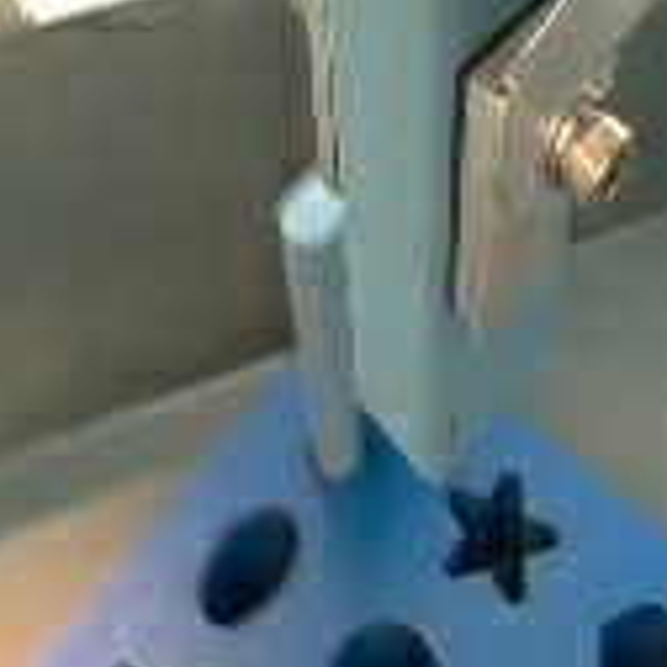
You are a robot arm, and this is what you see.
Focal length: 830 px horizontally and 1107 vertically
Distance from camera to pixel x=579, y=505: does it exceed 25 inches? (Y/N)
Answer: N
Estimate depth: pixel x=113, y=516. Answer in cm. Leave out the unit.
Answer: 40.1
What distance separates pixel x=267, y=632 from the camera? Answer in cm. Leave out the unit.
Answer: 30.7
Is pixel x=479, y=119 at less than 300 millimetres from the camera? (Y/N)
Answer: Y
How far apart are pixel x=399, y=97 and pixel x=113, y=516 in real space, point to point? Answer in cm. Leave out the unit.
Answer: 31.6
